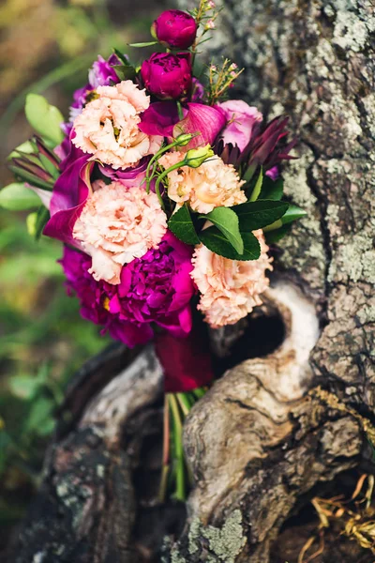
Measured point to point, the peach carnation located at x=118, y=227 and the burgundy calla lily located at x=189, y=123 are 9.5cm apart.
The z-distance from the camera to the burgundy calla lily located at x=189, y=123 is 60.9cm.
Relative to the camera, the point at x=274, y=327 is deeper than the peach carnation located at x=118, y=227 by 15.9cm.
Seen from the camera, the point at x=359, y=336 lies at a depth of 65.6cm.
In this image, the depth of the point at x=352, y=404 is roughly 66.9cm.
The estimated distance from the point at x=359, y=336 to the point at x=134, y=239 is 20.1cm.
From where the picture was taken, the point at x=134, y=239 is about 59.5cm away.
